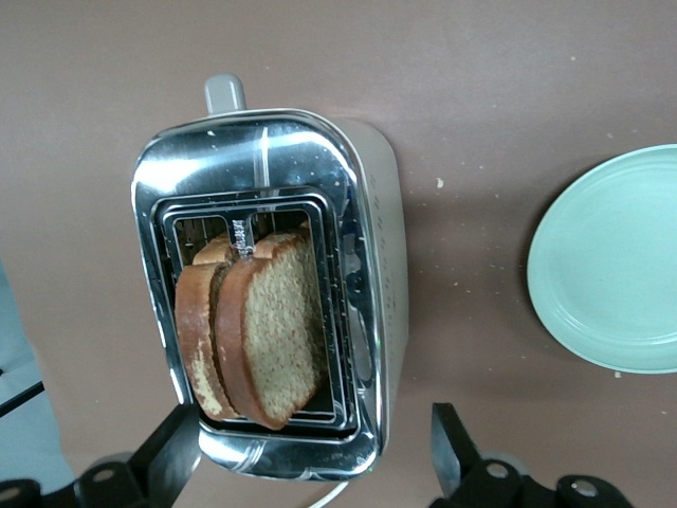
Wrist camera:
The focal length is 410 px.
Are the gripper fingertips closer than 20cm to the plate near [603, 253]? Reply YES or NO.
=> NO
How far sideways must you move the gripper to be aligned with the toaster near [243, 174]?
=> 4.5cm to the left
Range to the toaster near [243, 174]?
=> About 22.8cm
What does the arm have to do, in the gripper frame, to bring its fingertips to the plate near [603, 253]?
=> 24.2cm to the right, 4.9cm up, 20.1cm forward
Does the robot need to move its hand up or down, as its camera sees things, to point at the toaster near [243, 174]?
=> Up
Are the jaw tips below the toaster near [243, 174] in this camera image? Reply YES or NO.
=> YES
